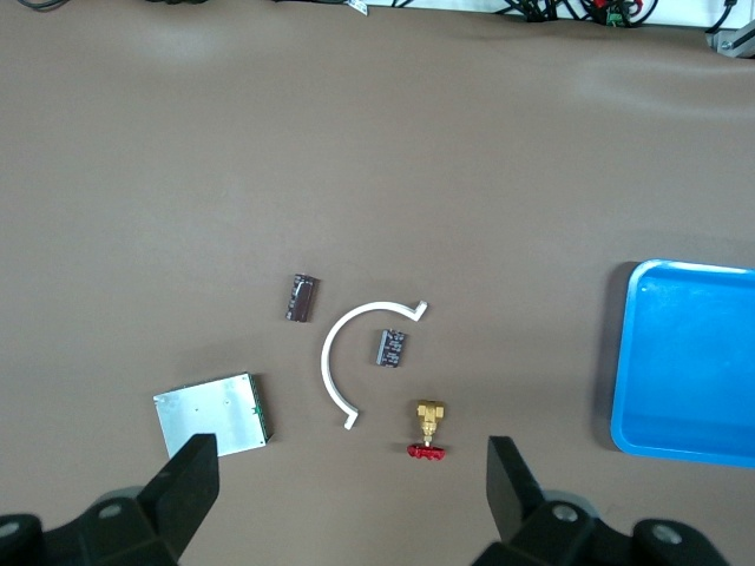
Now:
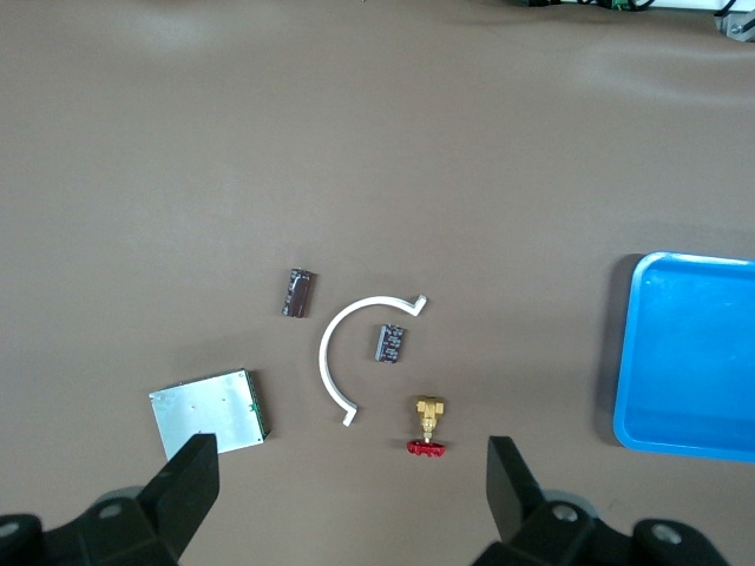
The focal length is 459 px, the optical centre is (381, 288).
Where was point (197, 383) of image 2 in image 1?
[201, 386]
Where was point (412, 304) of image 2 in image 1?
[413, 310]
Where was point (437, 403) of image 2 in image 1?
[437, 407]
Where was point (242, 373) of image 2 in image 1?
[245, 376]
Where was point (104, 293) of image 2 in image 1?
[111, 296]
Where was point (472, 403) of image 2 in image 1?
[472, 408]
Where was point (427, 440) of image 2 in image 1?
[427, 444]
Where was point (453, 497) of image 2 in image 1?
[453, 501]
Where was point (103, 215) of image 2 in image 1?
[111, 220]
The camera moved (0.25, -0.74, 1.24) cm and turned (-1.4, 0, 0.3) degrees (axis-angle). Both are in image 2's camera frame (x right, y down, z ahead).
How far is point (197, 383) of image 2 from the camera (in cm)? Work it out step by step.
Match in image 1: (201, 386)
Lens distortion: small
With the camera's turn undone = (201, 386) rotated by (1.4, 0, -0.3) degrees = (202, 375)
Disparity in y = 375 - 383 = -8 px, too small to triangulate
Depth ~ 58.9 cm
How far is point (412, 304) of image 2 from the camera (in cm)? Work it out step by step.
Match in image 1: (413, 310)
Lens distortion: small
With the camera's turn undone = (413, 310) rotated by (1.4, 0, -0.3) degrees = (413, 299)
Disparity in y = 299 - 304 = -5 px, too small to triangulate
Depth ~ 60.4 cm
